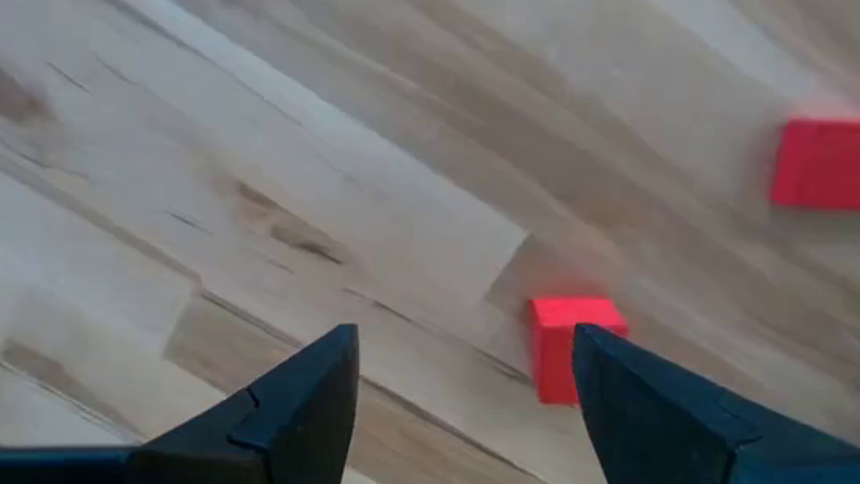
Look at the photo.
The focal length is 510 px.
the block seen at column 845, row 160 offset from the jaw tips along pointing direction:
7.7cm
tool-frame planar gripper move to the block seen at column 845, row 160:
Right by 13.3cm, then up by 2.7cm
